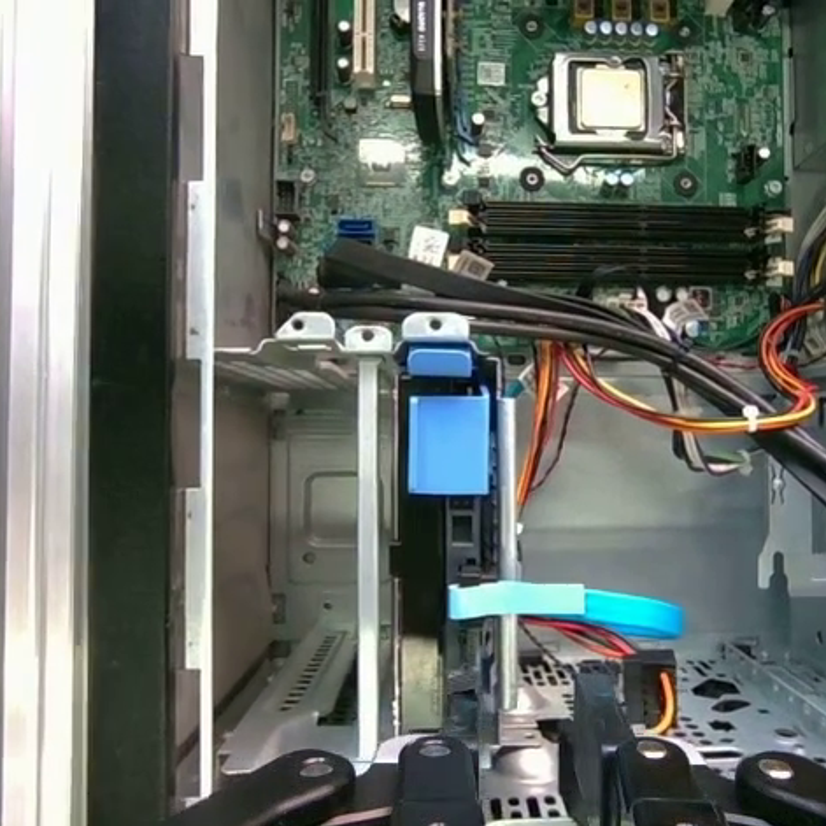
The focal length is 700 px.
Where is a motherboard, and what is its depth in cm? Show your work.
Location: (562, 144)
Endpoints: (276, 174), (784, 174)
Apparent span = 784 - 276 = 508 px
True span: about 24.4 cm
Depth = focal length * true span / apparent span = 700 * 24.4 / 508 = 33.6 cm
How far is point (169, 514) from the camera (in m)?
0.164
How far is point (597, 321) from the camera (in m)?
0.263
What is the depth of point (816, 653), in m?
0.313
